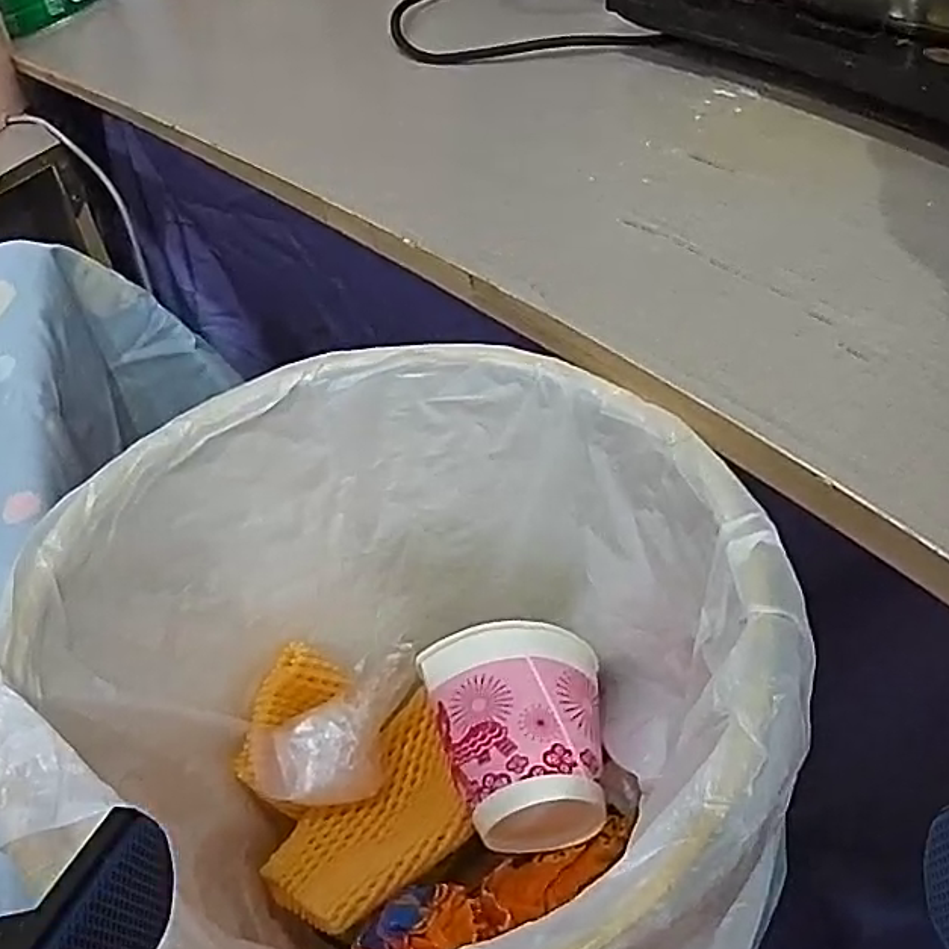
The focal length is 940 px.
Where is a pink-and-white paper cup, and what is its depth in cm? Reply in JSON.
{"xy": [507, 684], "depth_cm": 37.3}
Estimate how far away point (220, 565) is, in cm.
36.8
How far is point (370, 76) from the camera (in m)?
0.508
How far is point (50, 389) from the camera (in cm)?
41.8
